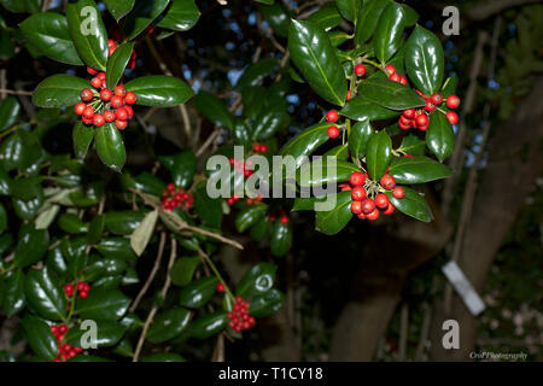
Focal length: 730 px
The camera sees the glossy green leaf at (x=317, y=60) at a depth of 0.531 metres.
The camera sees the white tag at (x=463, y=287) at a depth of 1.163 metres.
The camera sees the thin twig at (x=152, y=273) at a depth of 0.766 metres.
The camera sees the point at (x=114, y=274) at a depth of 0.748 metres.
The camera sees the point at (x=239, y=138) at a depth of 0.748 metres.
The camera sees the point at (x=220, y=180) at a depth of 0.729 metres.
